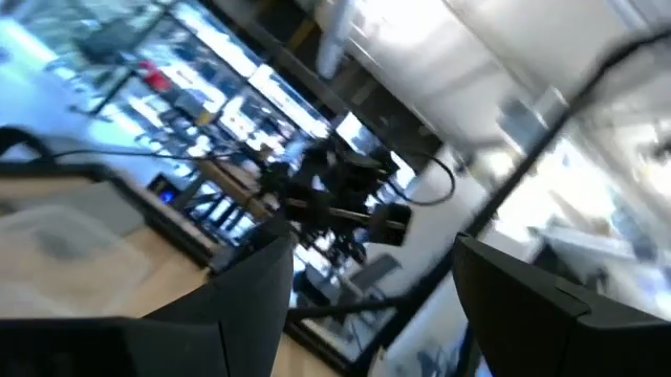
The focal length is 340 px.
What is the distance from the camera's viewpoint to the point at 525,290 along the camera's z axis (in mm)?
69

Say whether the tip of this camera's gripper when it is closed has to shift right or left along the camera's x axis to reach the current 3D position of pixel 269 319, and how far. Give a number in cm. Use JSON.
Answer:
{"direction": "left", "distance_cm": 2.7}

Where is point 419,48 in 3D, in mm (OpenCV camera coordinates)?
(940, -1665, 3922)

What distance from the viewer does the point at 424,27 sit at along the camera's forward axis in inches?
143.79

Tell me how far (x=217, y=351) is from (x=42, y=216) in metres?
0.41

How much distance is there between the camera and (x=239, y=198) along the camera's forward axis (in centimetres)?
204.7

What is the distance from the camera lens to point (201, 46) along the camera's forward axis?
4.25 m

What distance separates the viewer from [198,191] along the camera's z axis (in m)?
2.03

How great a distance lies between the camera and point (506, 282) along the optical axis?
0.07 metres

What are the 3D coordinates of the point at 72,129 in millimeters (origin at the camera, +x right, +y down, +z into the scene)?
(-2586, -612, 3267)

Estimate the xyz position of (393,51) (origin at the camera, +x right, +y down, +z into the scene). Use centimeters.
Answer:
(68.5, -175.4, 422.8)

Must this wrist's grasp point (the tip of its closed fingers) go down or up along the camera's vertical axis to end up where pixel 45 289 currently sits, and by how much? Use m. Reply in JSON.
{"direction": "down", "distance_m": 0.092}

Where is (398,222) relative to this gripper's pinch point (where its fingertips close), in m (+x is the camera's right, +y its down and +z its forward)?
(0.078, 0.026, 0.391)

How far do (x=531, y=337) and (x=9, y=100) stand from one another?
13.434 feet

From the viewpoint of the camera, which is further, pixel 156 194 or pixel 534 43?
pixel 534 43

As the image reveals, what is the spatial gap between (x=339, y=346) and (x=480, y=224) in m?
0.47

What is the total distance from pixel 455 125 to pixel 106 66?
444.6cm

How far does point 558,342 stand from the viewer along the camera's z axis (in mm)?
60

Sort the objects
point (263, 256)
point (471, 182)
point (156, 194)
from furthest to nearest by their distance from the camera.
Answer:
point (471, 182) > point (156, 194) > point (263, 256)

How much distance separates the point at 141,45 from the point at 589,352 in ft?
16.68

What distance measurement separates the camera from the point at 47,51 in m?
3.91

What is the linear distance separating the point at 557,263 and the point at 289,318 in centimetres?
503.4

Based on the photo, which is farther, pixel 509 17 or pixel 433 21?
pixel 433 21

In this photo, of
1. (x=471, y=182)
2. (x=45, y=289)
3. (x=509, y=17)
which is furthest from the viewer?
(x=471, y=182)

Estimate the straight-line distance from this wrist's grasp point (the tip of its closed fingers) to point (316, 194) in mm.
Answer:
367

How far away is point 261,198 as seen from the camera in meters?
2.14

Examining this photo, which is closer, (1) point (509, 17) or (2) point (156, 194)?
(2) point (156, 194)
